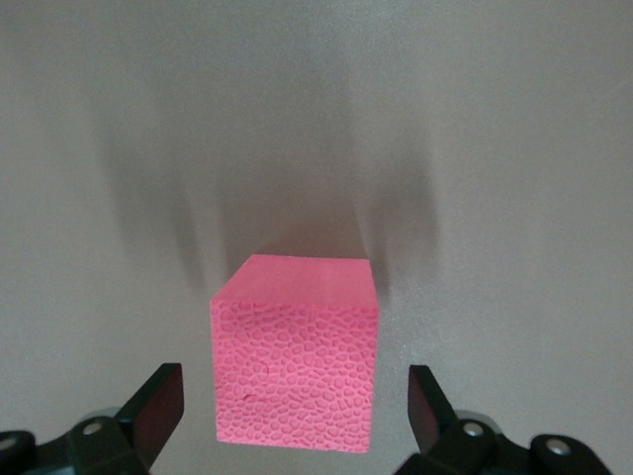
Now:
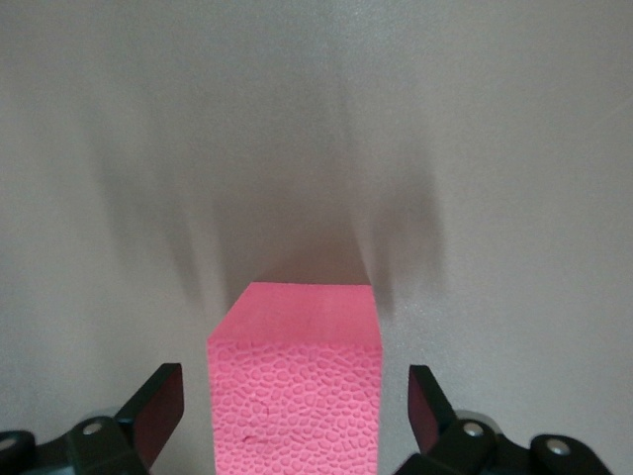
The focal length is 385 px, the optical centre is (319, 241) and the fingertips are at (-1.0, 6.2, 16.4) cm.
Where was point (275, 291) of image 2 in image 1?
[276, 261]
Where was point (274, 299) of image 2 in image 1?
[275, 268]
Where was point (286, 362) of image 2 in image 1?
[286, 322]
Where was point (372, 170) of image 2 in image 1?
[372, 148]
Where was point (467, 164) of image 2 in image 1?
[463, 145]
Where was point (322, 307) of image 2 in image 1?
[322, 275]
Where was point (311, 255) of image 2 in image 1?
[311, 229]
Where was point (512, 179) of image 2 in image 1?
[507, 159]
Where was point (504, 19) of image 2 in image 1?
[505, 1]
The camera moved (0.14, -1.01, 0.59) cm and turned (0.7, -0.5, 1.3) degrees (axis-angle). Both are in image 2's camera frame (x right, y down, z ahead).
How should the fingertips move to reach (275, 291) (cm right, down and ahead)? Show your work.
Same point in image 1: (276, 261)
Lens distortion: small
Corrected for the turn = (276, 261) rotated by (-0.7, 0.5, -1.3) degrees = (280, 267)
Shift in y = 267 - 291 = -24 px
Pixels from centre = 267 - 241 = 26 px
Depth = (focal length * move down - pixels from centre * move ahead) / shift = (385 * (-1.01) - 26 * 0.59) / (-24) = (-388.85 - 15.34) / (-24) = -404.19 / (-24) = 16.8 cm
Right of the camera = (x - centre x) * depth / focal length = (275 - 319) * 16.8 / 385 = -1.9 cm
Down from the camera = (y - centre y) * depth / focal length = (291 - 241) * 16.8 / 385 = 2.2 cm
From the fingertips = (right, down, depth) - fingertips = (-1.9, 2.2, 16.8) - (-1.0, 6.2, 16.4) = (-0.9, -4.0, 0.4) cm
If I closed now, would that point be between the fingertips? no
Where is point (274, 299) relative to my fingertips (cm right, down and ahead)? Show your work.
Same point in image 1: (275, 268)
Lens distortion: small
Corrected for the turn = (275, 268) rotated by (-0.7, 0.5, -1.3) degrees = (279, 274)
Shift in y = 274 - 299 = -25 px
Pixels from centre = 274 - 241 = 33 px
Depth = (focal length * move down - pixels from centre * move ahead) / shift = (385 * (-1.01) - 33 * 0.59) / (-25) = (-388.85 - 19.47) / (-25) = -408.32 / (-25) = 16.3 cm
Right of the camera = (x - centre x) * depth / focal length = (274 - 319) * 16.3 / 385 = -1.9 cm
Down from the camera = (y - centre y) * depth / focal length = (299 - 241) * 16.3 / 385 = 2.5 cm
From the fingertips = (right, down, depth) - fingertips = (-1.9, 2.5, 16.3) - (-1.0, 6.2, 16.4) = (-0.9, -3.7, -0.1) cm
If I closed now, would that point be between the fingertips? no
